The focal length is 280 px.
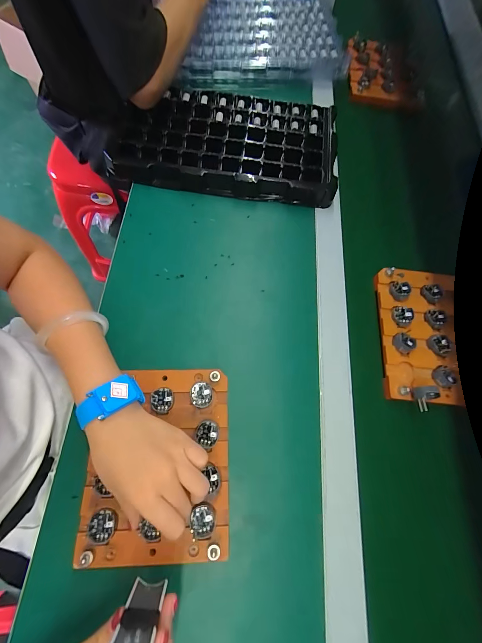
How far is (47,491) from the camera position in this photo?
1.009 ft

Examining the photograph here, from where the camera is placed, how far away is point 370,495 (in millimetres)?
421

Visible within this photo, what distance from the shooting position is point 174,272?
405mm

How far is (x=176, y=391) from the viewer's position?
337mm

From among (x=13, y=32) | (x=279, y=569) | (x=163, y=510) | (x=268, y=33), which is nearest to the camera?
(x=163, y=510)

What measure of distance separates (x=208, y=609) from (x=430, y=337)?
15.93 inches

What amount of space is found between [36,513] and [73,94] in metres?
0.634

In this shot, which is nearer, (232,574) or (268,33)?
(232,574)

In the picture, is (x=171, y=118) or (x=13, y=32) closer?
(x=171, y=118)

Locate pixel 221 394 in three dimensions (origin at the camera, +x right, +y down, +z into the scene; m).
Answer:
(-0.023, 0.087, 0.338)

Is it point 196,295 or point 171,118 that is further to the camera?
point 171,118

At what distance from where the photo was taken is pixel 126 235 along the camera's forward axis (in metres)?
0.423

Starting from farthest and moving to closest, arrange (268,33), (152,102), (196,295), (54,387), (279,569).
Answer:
(268,33)
(152,102)
(196,295)
(54,387)
(279,569)

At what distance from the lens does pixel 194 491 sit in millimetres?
252

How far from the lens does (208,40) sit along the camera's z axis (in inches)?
21.20

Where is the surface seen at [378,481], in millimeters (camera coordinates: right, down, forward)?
(205, 240, 425)

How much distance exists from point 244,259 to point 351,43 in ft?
1.873

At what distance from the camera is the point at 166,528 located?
0.766 ft

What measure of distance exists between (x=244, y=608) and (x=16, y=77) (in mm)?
1945

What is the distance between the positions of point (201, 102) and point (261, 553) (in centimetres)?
66.3

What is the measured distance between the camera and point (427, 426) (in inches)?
16.72

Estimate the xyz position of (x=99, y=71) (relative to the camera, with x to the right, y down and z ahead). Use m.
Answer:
(-0.213, -0.376, 0.427)

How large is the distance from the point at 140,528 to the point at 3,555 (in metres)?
0.156
